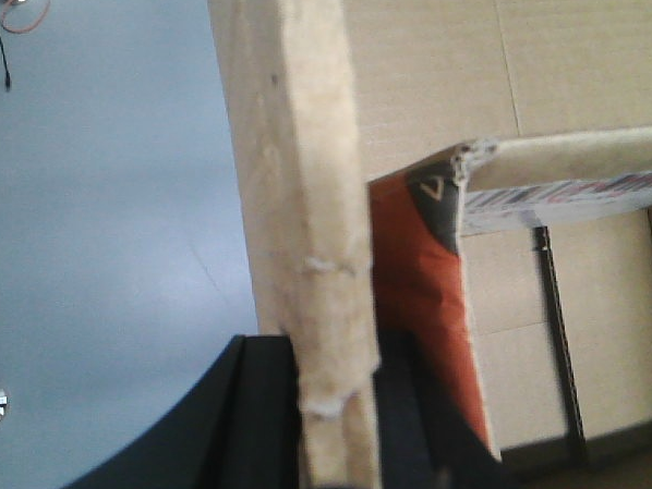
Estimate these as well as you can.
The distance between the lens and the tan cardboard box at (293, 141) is 91 millimeters.
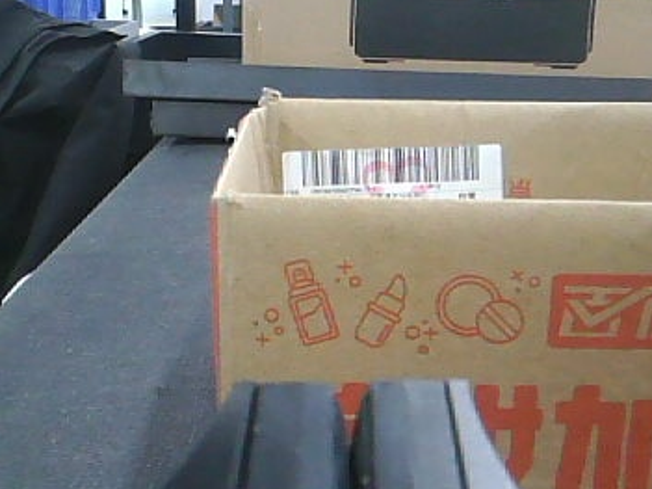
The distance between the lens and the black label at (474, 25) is 913 millimeters.
